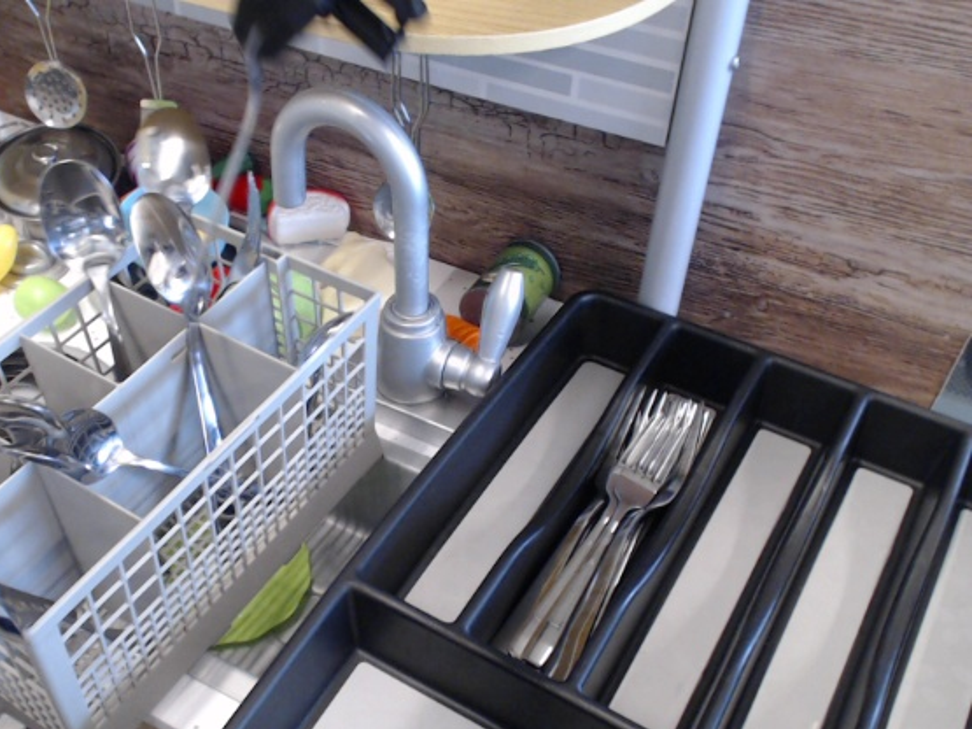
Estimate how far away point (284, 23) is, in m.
0.429
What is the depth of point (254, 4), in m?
0.434
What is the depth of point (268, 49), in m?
0.445
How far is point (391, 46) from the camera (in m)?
0.423
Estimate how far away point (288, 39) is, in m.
0.435
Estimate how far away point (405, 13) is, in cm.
40.7
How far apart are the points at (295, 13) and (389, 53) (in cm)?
4.0
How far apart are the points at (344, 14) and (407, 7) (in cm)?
2.9
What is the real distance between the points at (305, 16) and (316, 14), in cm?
0.5
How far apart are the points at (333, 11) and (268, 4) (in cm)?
4.5
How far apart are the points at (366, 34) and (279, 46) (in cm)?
4.0
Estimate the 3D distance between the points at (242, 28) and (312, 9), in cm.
4.4
